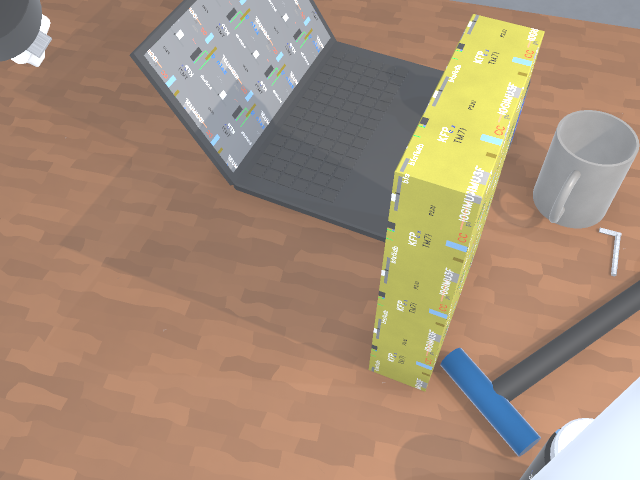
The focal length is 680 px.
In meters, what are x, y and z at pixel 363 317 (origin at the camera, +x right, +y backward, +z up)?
(0.046, -0.720, -0.082)

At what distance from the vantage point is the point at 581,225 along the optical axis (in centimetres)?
78.9

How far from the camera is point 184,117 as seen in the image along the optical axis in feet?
2.51

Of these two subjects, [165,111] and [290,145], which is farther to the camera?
[165,111]

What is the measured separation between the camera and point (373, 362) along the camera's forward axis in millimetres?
666

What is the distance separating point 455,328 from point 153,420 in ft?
1.04

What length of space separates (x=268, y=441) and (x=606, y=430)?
431mm

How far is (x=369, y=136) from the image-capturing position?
34.11 inches

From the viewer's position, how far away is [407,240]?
0.50 metres

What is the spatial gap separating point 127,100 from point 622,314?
26.32 inches

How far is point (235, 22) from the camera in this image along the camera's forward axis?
2.737ft

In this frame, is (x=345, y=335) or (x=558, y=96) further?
(x=558, y=96)

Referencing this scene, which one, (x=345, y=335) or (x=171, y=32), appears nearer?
(x=345, y=335)

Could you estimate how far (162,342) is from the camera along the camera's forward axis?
2.301 feet

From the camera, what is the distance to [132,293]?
737mm

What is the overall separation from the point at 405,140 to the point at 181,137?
0.29 meters

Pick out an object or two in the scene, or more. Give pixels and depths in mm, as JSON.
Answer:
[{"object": "laptop", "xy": [289, 105], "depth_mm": 902}, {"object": "box", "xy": [447, 194], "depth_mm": 449}]

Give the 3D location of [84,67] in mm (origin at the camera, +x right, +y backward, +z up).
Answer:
(-334, -967, 244)
